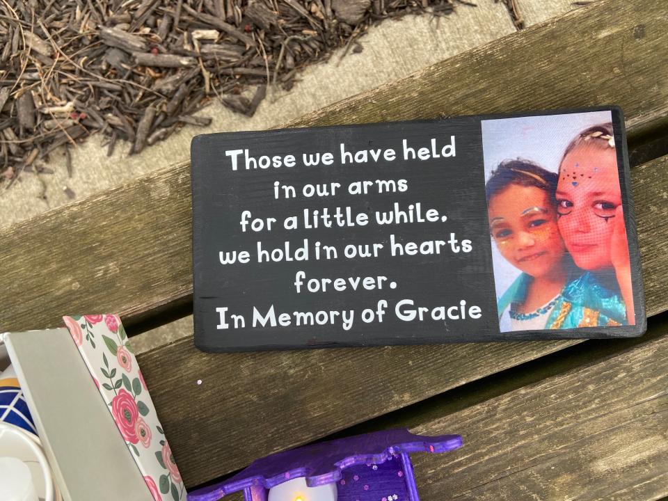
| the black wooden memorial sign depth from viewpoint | 395 mm |
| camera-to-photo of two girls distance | 392 mm |
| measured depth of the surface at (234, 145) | 404 mm |
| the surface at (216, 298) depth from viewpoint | 396 mm |
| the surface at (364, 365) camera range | 403 mm |
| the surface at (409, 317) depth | 393 mm |
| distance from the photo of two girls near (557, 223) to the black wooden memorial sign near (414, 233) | 89 mm |
